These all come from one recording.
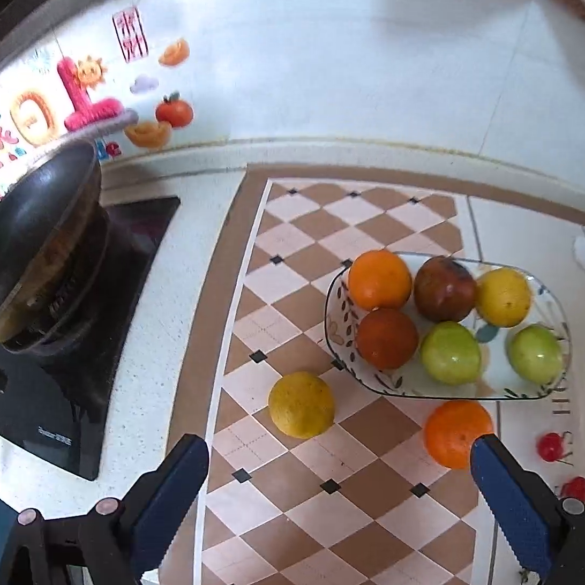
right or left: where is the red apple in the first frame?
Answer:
right
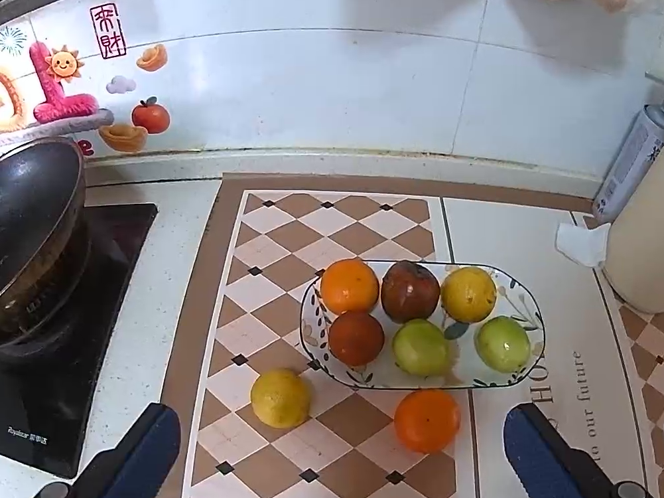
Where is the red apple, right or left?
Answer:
left
